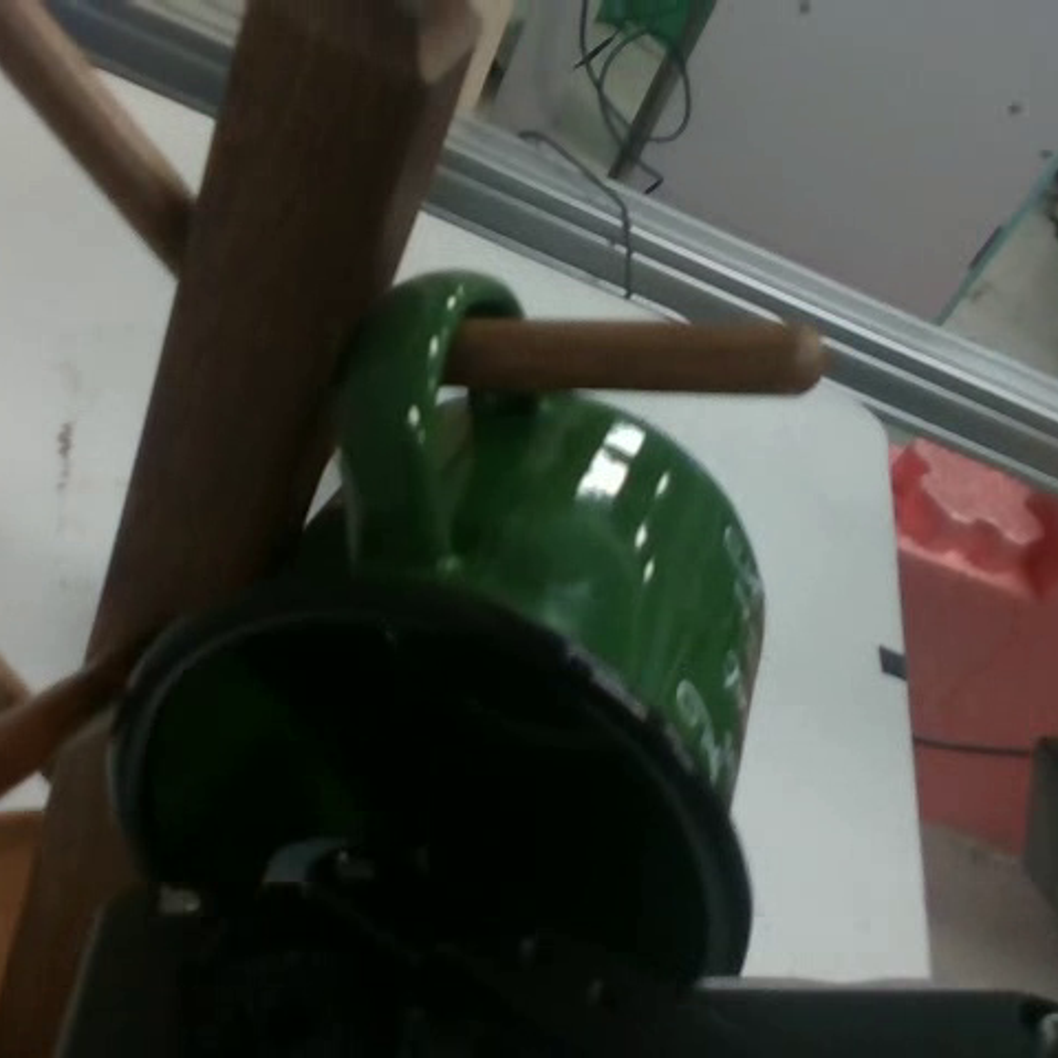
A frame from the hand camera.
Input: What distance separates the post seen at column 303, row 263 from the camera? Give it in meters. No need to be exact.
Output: The post seen at column 303, row 263 lies at roughly 0.17 m from the camera.
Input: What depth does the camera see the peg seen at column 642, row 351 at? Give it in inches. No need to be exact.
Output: The camera is separated from the peg seen at column 642, row 351 by 7 in.
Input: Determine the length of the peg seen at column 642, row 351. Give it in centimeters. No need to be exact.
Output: The real-world length of the peg seen at column 642, row 351 comes to approximately 5 cm.
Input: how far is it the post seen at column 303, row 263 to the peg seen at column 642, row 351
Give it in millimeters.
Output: The direct distance between the post seen at column 303, row 263 and the peg seen at column 642, row 351 works out to 45 mm.
